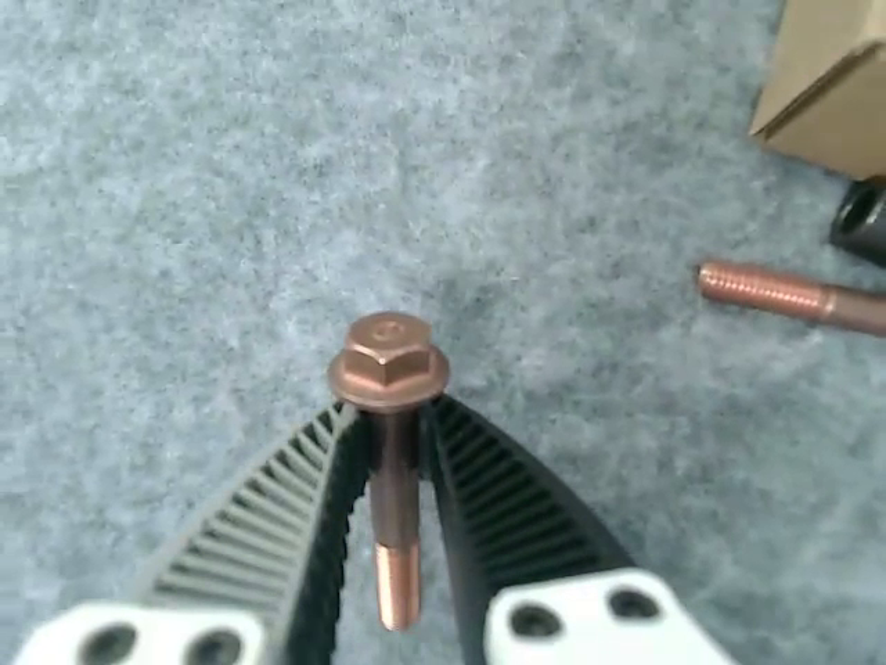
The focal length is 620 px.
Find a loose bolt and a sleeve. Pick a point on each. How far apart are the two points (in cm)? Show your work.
Loose bolt: at (789, 295), depth ≈ 16.2 cm
Sleeve: at (860, 222), depth ≈ 15.8 cm
Offset in the image plane ≈ 2.4 cm
Depth offset = 16.2 - 15.8 = 0.4 cm
Total distance = √(offset in the image plane² + depth offset²) = √(2.4² + 0.4²) = 2.4 cm
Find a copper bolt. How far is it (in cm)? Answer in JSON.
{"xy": [391, 369], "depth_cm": 11.5}
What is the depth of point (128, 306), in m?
0.168
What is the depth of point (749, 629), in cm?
16.1
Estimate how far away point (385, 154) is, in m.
0.170
